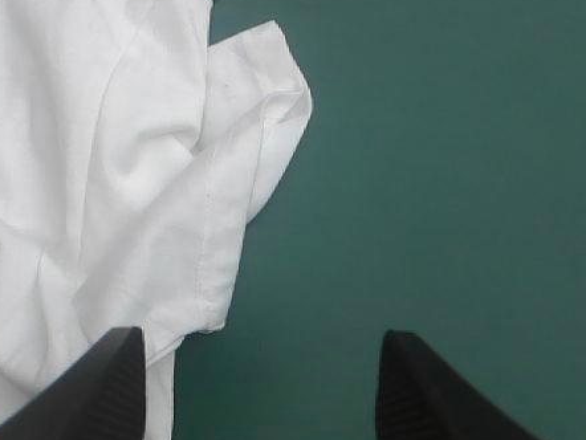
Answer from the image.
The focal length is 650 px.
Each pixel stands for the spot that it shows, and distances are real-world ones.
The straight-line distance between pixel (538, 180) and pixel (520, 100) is 0.04 metres.
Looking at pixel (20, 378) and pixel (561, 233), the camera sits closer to pixel (20, 378).
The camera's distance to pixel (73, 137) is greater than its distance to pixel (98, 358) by 0.18 metres.
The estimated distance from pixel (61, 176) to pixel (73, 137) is 0.02 metres.
